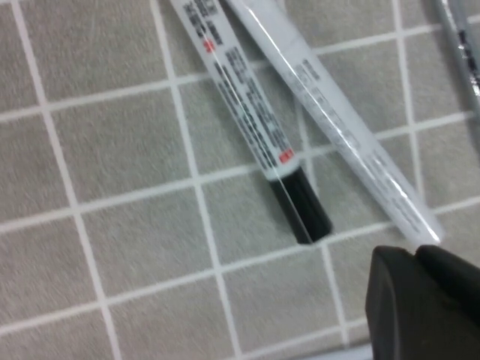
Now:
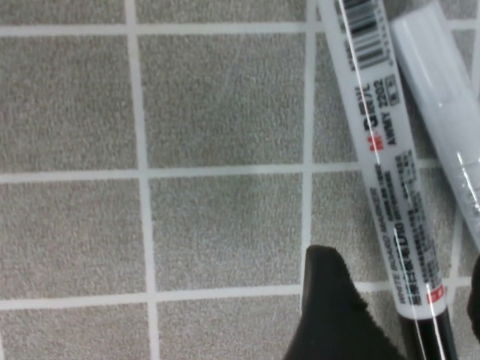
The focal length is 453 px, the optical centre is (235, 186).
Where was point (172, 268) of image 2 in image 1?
[87, 183]
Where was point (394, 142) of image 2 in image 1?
[221, 42]
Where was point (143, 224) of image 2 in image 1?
[54, 150]
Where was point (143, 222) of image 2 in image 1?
[54, 148]
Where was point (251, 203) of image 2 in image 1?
[136, 118]
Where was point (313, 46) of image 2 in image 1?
out of view
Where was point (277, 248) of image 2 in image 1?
[167, 151]
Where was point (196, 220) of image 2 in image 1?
[96, 139]
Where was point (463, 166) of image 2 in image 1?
[280, 52]
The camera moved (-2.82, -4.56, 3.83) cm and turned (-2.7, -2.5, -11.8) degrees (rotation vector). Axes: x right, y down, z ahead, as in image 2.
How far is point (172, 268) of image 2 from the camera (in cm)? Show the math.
Match in image 1: (87, 183)
Lens distortion: small
Without the rotation = (87, 183) rotated by (2.7, 2.5, 11.8) degrees = (114, 134)
Disparity in y = 134 − 268 = -134 px
Pixels from centre = 134 − 186 = -52 px
Depth = (focal length × move down − pixels from centre × move ahead) ÷ disparity = (453 × (-4.56) − (-52) × 3.83) ÷ (-134) = (-2065.68 − (-199.16)) ÷ (-134) = -1866.52 ÷ (-134) = 13.9 cm
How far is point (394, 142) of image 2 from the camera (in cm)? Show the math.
Match in image 1: (221, 42)
Lens distortion: small
Without the rotation = (221, 42) rotated by (2.7, 2.5, 11.8) degrees = (273, 20)
Disparity in y = 20 − 142 = -122 px
Pixels from centre = 20 − 186 = -166 px
Depth = (focal length × move down − pixels from centre × move ahead) ÷ disparity = (453 × (-4.56) − (-166) × 3.83) ÷ (-122) = (-2065.68 − (-635.78)) ÷ (-122) = -1429.9 ÷ (-122) = 11.7 cm
